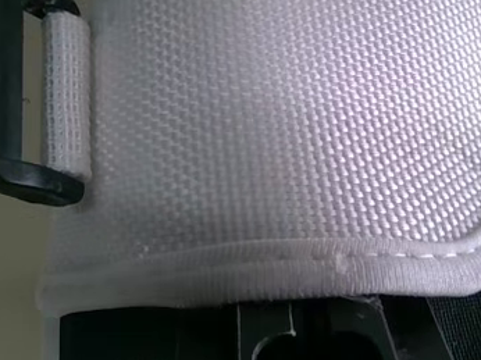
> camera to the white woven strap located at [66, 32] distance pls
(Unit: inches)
3.0 inches
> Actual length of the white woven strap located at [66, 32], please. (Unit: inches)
0.9 inches
